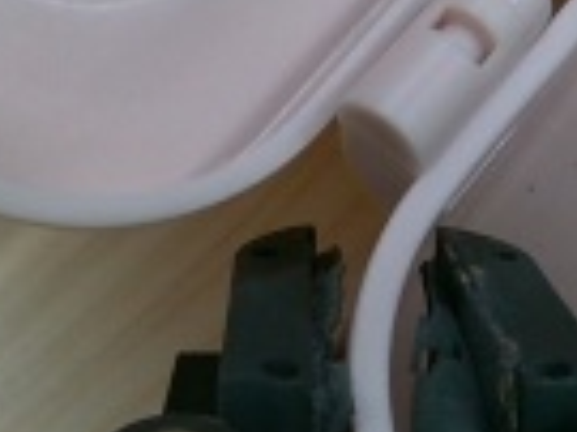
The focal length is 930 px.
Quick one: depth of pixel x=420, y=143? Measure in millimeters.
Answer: Roughly 102 mm.
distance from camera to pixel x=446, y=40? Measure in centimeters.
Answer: Depth: 10.6 cm.
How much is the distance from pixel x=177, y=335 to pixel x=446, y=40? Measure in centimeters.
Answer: I get 11.0 cm.
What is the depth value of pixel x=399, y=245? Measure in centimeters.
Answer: Depth: 9.2 cm.
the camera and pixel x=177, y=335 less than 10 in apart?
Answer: Yes
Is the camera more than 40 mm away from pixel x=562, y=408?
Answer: Yes
